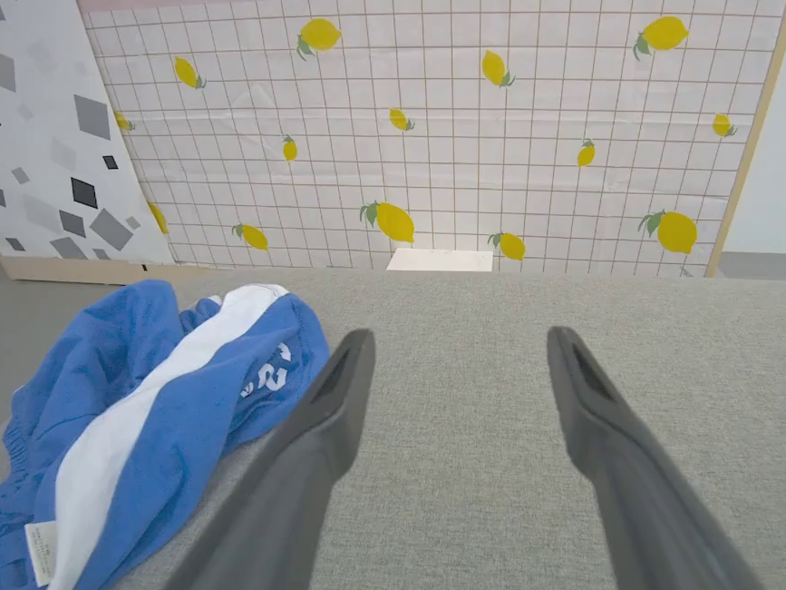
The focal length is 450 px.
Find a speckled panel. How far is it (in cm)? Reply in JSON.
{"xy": [2, 128], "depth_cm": 94.2}
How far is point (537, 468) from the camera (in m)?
0.25
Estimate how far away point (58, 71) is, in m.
0.86
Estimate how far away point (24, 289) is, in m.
1.20
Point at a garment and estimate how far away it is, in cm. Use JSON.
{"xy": [129, 446], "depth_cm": 21.6}
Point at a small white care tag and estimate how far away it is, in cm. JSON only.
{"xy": [42, 551], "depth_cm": 18.9}
